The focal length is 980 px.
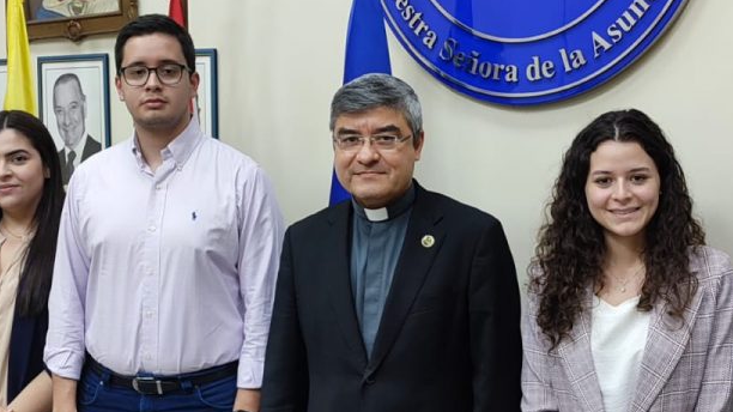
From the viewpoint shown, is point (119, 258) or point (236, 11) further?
point (236, 11)

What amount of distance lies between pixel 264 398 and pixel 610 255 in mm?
727

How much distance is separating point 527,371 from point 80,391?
1.01 m

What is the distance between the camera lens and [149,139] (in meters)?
2.15

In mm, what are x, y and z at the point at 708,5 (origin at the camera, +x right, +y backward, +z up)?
(688, -1934, 404)

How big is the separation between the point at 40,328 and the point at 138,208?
1.36 feet

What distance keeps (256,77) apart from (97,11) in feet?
2.63

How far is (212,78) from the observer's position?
2994 mm

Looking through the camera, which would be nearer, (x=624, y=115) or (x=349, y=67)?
(x=624, y=115)

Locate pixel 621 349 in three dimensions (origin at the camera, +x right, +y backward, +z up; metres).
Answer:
(0.44, -1.69, -0.25)

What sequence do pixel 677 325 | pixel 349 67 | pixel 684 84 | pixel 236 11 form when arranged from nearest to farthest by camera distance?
pixel 677 325, pixel 684 84, pixel 349 67, pixel 236 11

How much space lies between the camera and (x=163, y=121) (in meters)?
2.10

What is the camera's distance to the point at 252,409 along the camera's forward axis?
6.74 ft

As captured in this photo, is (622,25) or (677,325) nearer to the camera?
(677,325)

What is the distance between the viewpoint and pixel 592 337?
1714 mm

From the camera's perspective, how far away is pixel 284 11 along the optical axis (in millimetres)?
2772

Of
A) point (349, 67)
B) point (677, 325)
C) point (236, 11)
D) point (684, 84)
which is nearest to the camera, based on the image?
point (677, 325)

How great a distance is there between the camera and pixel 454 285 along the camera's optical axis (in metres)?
1.79

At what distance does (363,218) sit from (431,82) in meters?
0.63

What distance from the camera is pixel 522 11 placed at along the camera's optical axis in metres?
2.20

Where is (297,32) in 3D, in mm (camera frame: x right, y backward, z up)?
(-191, -2740, 484)

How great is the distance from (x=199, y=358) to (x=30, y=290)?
1.51 feet

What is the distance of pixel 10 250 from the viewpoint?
2321mm
